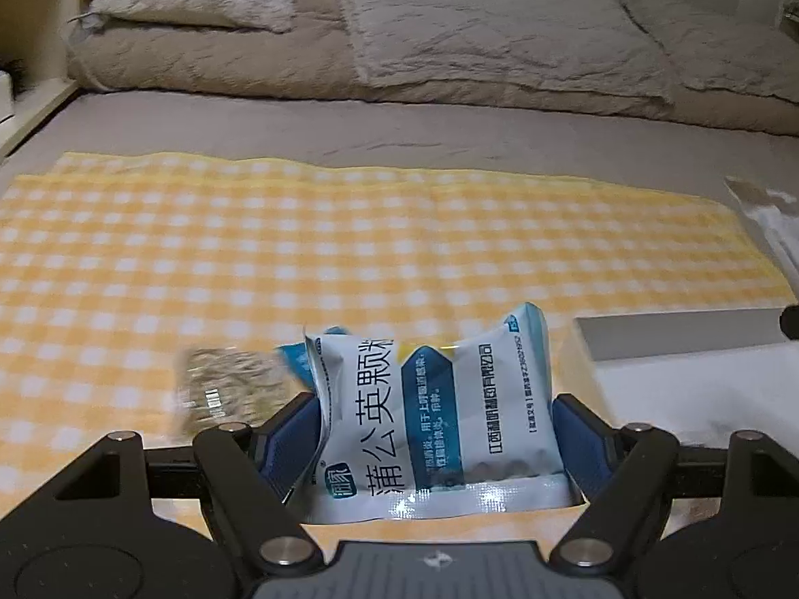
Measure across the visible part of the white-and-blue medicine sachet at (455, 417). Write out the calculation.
Real size ~ 6.2 cm
Endpoints: (320, 438), (550, 404)
Size in pixels = sqrt((550 - 320)**2 + (438 - 404)**2) = 232 px
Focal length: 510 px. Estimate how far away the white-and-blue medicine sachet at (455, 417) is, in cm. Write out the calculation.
Depth = focal length * real size / size in pixels = 510 * 6.2 / 232 = 13.6 cm
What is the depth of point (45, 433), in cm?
25.3
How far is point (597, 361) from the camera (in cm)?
41.2
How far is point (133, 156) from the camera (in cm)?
56.1
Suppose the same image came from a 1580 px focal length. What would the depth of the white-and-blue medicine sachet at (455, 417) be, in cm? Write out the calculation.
Depth = focal length * real size / size in pixels = 1580 * 6.2 / 232 = 42.2 cm
